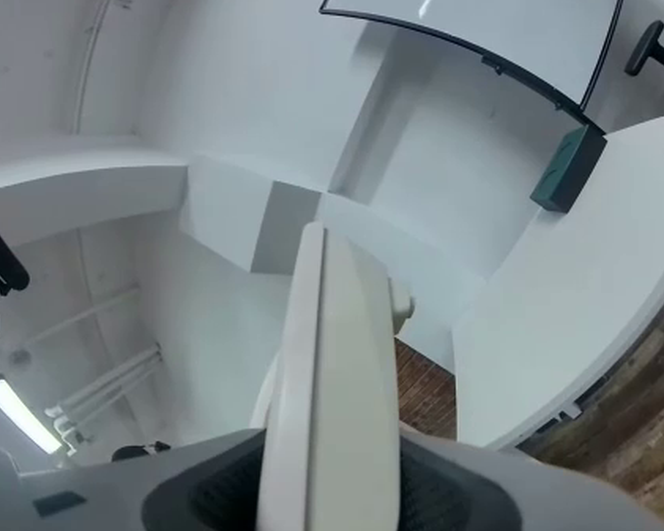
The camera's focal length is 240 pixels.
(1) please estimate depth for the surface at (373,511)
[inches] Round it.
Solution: 2 in
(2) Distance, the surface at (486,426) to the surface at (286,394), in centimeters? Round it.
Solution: 47 cm
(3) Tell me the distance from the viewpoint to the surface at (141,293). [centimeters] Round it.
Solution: 181 cm
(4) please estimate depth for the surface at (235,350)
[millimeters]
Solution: 1480 mm
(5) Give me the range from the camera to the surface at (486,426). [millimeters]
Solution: 337 mm
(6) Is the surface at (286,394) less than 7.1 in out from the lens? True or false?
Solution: true
